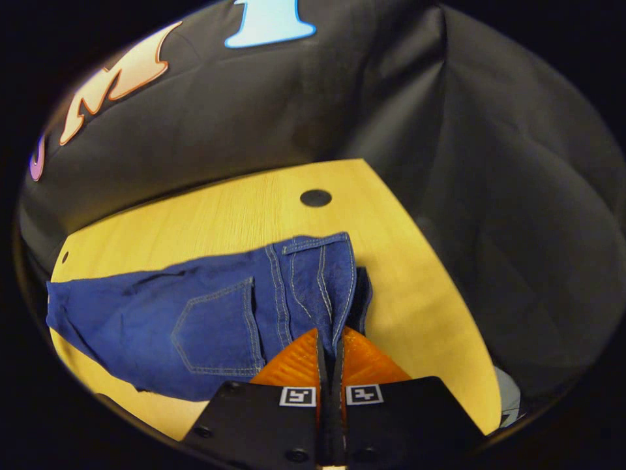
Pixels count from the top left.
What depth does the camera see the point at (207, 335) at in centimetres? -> 16.4 centimetres.
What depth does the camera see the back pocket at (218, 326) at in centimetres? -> 17.1 centimetres.
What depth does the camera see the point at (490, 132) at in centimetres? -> 24.9 centimetres.
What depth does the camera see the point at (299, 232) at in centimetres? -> 27.5 centimetres.
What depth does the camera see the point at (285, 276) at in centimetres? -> 20.1 centimetres.
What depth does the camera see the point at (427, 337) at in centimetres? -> 15.9 centimetres.
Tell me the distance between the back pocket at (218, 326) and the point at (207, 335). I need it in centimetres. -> Looks like 1.7 centimetres.
